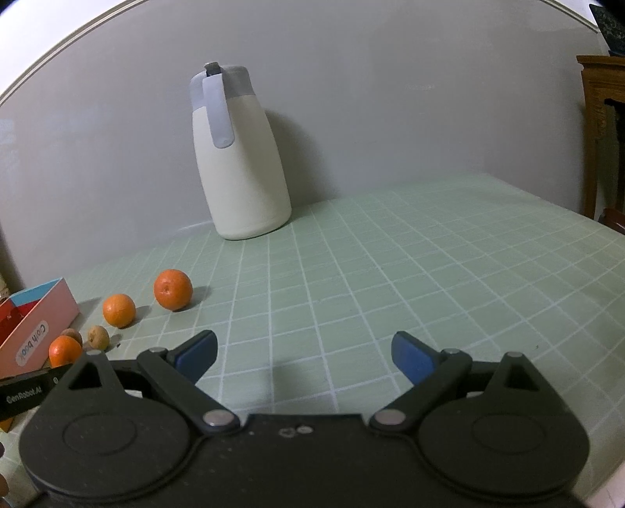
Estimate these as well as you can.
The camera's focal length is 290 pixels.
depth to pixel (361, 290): 25.3 centimetres.
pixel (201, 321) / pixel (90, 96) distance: 55.5 centimetres.
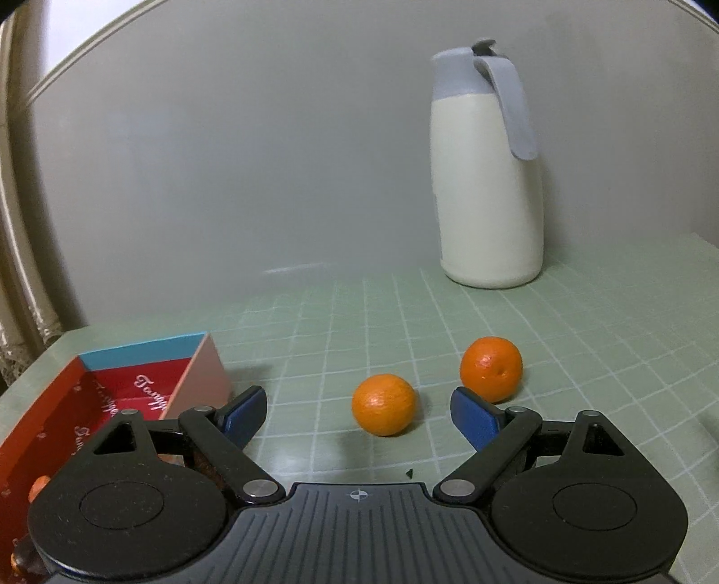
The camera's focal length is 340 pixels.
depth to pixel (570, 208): 41.5 centimetres.
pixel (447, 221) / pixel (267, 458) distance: 28.7 centimetres.
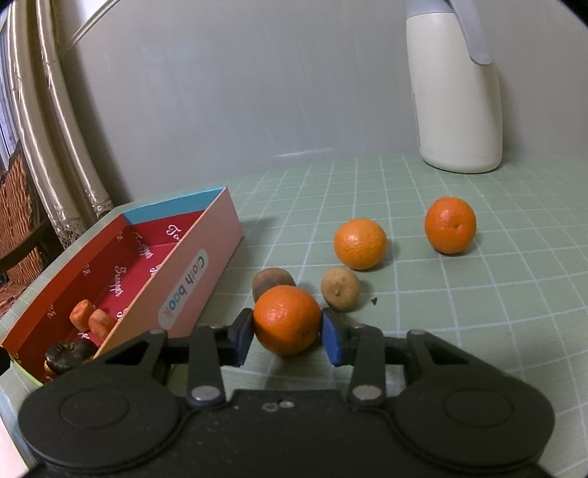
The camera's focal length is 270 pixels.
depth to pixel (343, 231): 19.3 centimetres.
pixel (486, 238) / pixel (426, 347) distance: 16.8 centimetres.
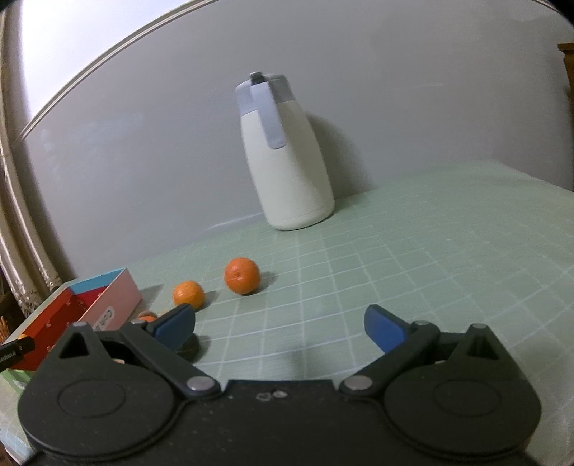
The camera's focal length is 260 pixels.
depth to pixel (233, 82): 47.1 centimetres.
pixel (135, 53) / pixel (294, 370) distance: 70.6 centimetres.
